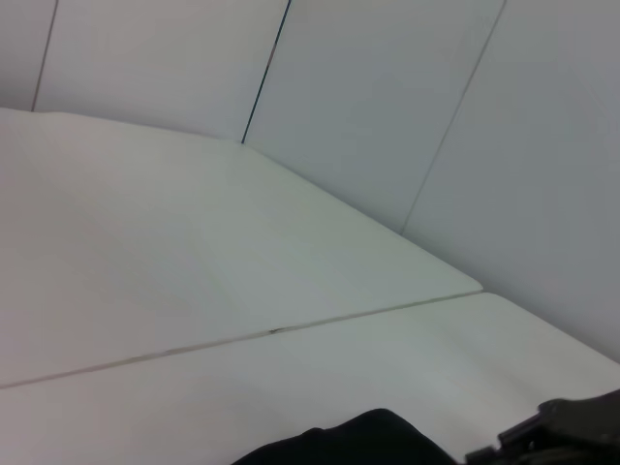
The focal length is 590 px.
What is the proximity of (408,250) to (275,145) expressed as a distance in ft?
1.174

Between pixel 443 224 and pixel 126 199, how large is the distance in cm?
48.8

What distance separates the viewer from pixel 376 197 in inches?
38.79

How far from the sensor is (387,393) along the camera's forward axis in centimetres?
47.6

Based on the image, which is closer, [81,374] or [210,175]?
[81,374]

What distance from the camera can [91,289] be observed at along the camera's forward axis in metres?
0.459

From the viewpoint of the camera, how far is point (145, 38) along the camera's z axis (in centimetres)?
92.3

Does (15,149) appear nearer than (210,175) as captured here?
Yes

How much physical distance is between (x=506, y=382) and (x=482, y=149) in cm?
40.5

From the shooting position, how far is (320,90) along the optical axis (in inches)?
40.89

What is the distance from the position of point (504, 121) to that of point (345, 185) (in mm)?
282

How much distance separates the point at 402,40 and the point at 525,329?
48.7cm

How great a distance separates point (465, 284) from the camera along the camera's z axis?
83.5 cm

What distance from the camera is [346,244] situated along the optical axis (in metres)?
0.803

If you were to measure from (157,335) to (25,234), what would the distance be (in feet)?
0.530

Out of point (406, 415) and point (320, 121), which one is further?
point (320, 121)

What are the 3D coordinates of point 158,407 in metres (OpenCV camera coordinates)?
(-0.088, 0.105, 0.361)

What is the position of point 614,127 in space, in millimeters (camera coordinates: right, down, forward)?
(403, -141, 772)

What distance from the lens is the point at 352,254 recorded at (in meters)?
0.773

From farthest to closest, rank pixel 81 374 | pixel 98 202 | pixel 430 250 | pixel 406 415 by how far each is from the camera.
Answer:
pixel 430 250
pixel 98 202
pixel 406 415
pixel 81 374

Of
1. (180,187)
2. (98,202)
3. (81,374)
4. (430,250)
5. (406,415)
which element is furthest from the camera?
(430,250)

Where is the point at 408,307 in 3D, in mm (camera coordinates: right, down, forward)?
(120, 82, 673)

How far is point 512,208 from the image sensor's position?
0.854m
